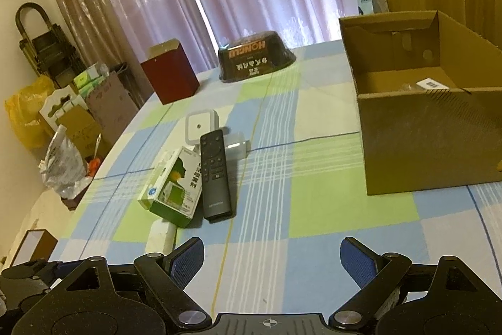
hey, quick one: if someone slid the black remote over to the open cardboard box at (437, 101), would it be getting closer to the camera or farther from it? closer
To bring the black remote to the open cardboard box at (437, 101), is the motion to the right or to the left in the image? right
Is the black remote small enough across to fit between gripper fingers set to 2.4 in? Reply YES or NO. YES
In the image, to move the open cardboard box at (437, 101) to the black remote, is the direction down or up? down
